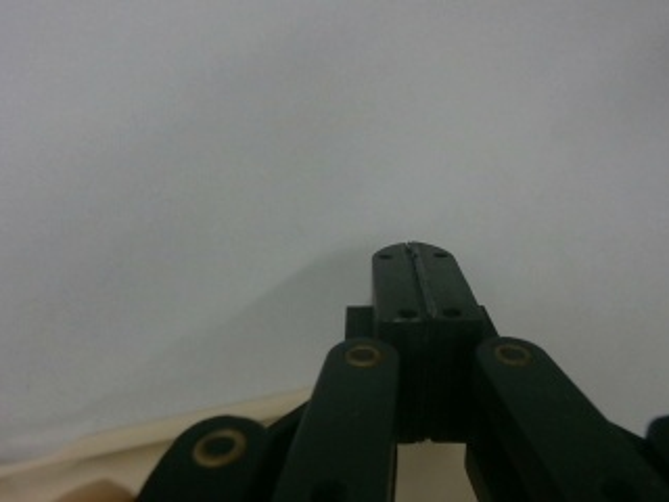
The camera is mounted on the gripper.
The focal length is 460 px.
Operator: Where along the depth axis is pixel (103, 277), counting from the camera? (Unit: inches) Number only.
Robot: 4.4
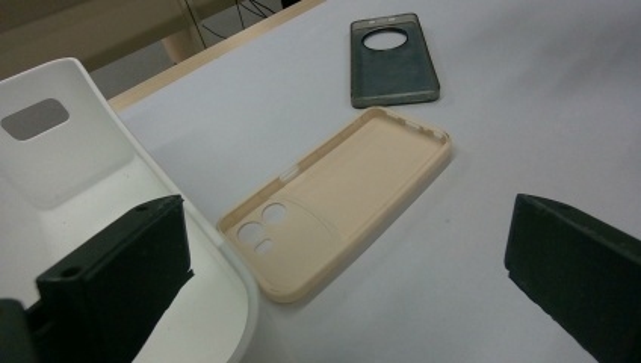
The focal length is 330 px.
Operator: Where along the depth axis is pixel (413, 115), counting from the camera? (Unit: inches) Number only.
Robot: 11.1
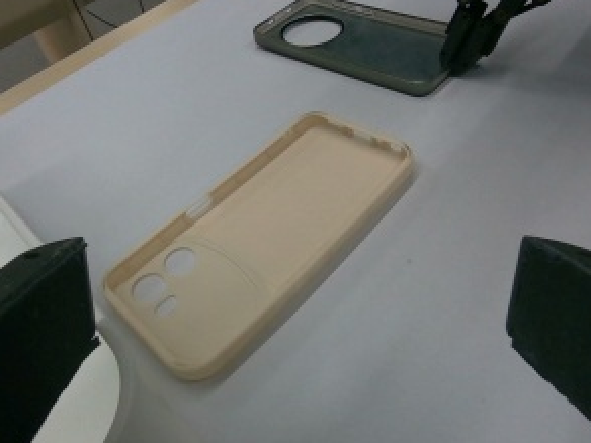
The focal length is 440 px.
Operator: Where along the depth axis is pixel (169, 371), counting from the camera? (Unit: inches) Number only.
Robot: 7.3
